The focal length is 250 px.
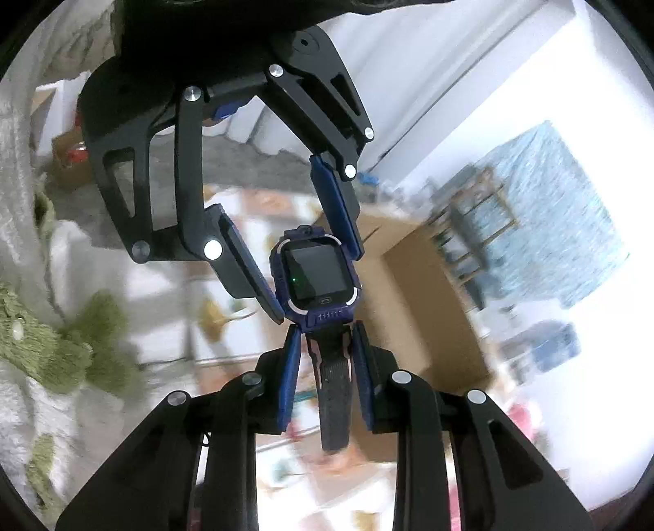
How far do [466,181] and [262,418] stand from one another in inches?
82.86

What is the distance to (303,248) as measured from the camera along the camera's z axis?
4.88 inches

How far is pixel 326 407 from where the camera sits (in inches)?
4.40

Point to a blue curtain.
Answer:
[560, 213]

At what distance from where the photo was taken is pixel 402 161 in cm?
161.0

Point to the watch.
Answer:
[315,272]

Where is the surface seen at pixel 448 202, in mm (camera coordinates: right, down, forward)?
(990, -536, 1771)

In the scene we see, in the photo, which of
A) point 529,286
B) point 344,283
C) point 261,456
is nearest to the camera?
point 344,283

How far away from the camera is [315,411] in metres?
0.256

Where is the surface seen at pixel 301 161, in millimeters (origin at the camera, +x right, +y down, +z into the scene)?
(-137, -665, 1434)

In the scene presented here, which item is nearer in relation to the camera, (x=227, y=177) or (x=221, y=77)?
(x=221, y=77)

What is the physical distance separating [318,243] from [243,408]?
8.6 centimetres

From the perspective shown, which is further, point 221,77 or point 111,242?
point 111,242

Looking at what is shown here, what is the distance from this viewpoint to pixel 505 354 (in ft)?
4.638

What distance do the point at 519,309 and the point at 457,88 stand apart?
1.626m

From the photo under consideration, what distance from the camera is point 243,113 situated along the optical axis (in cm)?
104.3

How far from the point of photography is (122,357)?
17.3 centimetres

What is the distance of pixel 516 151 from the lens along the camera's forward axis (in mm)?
1352

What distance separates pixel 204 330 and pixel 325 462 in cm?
20.1

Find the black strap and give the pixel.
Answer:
(336,392)
